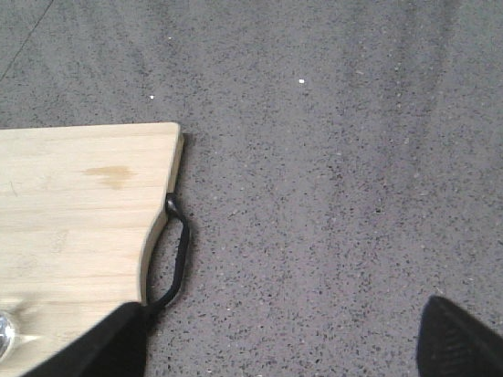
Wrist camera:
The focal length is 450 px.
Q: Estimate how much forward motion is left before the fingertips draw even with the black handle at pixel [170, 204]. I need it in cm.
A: 22.9 centimetres
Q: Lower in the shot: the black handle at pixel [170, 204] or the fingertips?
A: the fingertips
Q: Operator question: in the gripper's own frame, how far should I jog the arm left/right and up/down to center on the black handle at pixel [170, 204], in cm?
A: 8.9 centimetres left / 4.7 centimetres down
